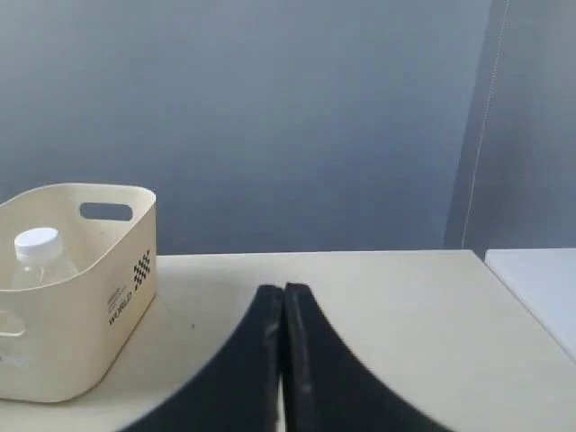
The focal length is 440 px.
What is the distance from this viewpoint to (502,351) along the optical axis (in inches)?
20.44

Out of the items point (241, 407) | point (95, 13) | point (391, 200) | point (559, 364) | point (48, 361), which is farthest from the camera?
point (391, 200)

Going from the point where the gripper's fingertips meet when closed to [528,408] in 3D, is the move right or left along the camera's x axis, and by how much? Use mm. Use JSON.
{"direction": "right", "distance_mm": 241}

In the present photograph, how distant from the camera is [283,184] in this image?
95.5cm

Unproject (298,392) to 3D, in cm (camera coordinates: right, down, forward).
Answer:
(0.2, 3.2, 7.2)

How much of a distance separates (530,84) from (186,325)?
798mm

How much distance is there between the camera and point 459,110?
0.903m

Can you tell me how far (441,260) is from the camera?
0.701 meters

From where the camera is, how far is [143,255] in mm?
533

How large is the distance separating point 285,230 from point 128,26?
0.517 meters

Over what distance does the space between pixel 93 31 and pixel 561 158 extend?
0.983m

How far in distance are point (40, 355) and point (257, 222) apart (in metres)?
0.613

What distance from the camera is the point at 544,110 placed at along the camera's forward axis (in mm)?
919

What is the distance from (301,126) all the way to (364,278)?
1.228 feet

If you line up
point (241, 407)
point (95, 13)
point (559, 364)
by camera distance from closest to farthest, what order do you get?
point (241, 407) < point (559, 364) < point (95, 13)

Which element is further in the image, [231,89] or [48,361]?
[231,89]

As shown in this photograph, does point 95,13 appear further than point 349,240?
No

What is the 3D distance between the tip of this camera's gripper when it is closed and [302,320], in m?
0.027

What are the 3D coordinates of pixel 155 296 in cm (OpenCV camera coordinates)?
(-17.8, 13.5, 60.5)

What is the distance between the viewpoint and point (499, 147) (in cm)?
94.4

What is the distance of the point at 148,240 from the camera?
21.26 inches

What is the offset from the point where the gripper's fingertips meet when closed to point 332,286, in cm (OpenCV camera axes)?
(6.6, 9.6, 51.1)

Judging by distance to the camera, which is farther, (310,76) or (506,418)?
(310,76)

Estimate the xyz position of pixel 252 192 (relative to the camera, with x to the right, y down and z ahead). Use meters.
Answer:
(-0.074, -0.011, 0.962)

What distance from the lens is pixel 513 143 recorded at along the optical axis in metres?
0.943

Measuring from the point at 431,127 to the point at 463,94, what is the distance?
0.086m

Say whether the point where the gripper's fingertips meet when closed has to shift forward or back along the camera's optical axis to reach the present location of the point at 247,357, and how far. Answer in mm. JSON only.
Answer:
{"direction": "back", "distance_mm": 40}
